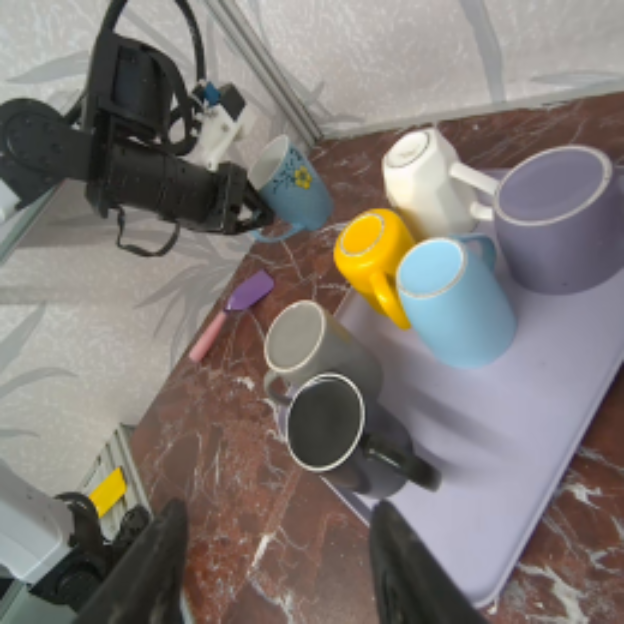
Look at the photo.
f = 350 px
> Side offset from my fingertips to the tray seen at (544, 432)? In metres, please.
0.216 m to the right
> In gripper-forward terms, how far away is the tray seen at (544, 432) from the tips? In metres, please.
0.143 m
